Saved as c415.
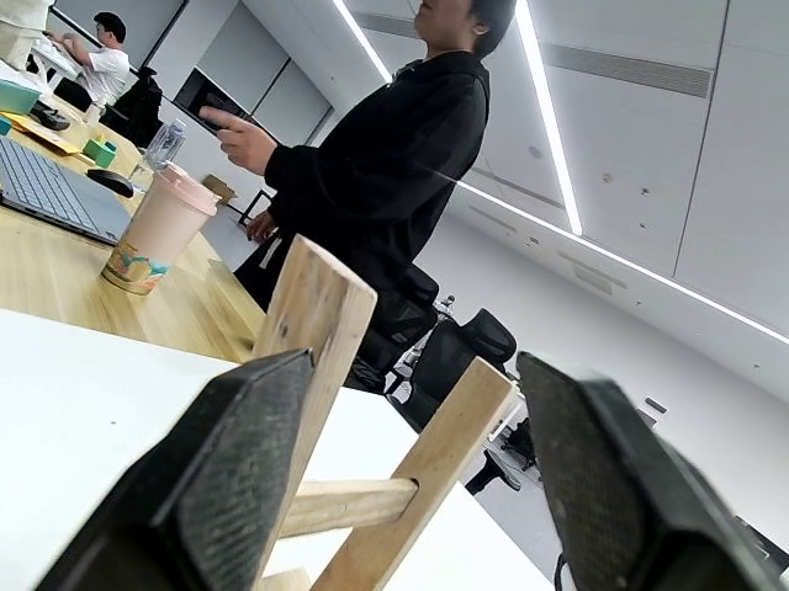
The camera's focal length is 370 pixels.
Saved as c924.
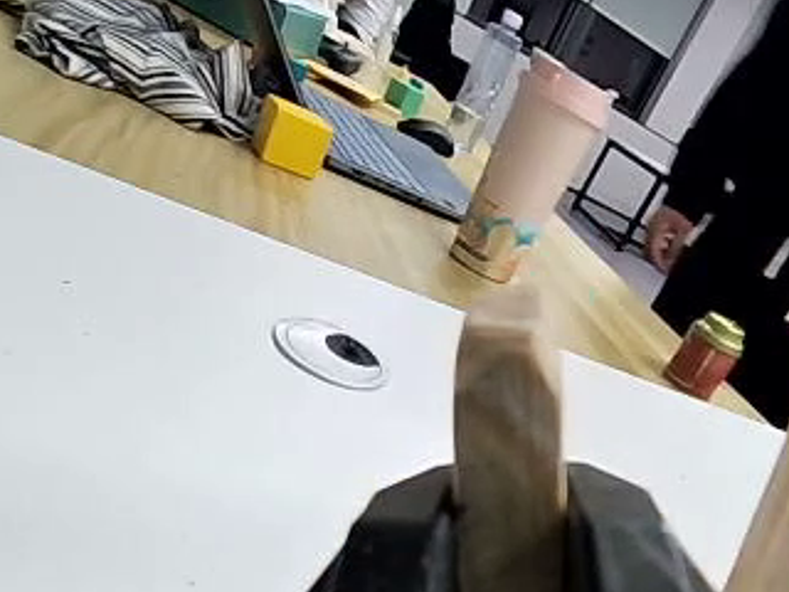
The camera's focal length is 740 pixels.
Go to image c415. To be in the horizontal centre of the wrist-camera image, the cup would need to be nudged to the right.
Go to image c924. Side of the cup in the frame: right.
